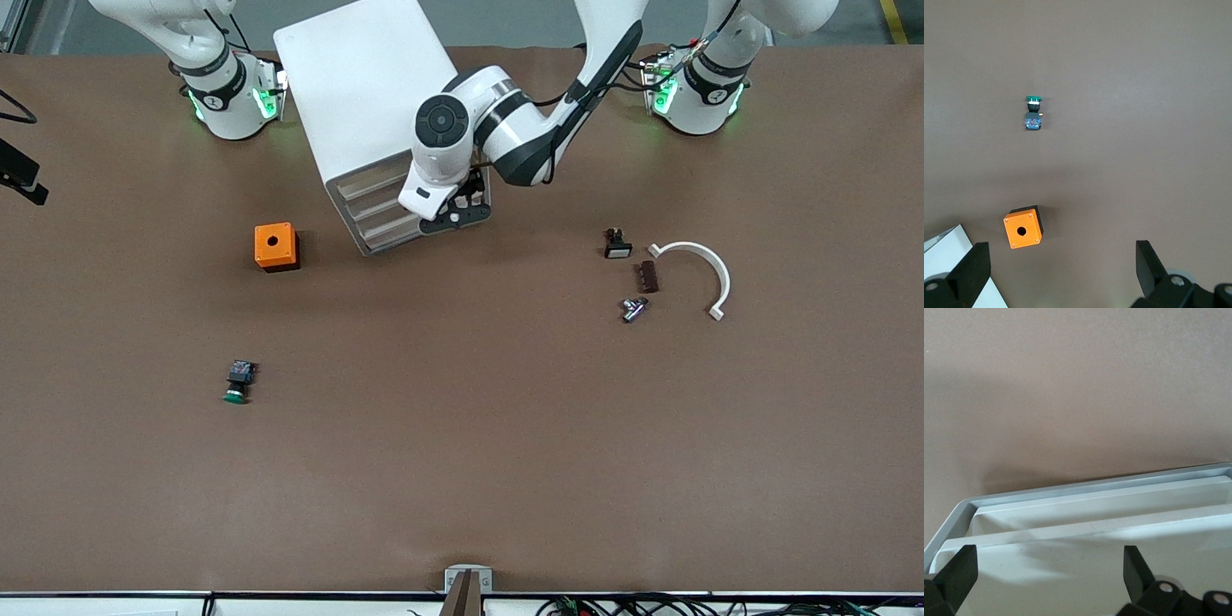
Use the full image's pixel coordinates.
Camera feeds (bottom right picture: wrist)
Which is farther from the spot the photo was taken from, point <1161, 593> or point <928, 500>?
Point <928, 500>
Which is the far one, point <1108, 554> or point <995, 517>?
Point <995, 517>
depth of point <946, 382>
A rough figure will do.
Approx. 220 mm
